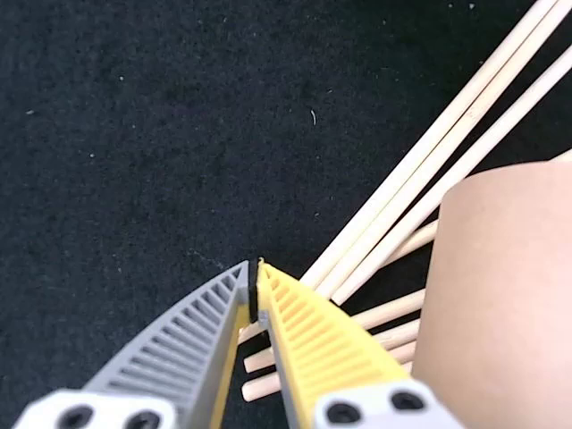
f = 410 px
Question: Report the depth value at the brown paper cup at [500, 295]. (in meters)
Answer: 0.088m

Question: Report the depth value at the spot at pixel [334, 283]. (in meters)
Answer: 0.132m

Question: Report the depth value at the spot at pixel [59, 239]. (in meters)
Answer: 0.131m

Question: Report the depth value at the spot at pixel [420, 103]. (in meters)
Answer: 0.143m

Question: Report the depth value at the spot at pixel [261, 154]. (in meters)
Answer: 0.138m

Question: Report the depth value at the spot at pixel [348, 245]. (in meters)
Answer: 0.133m

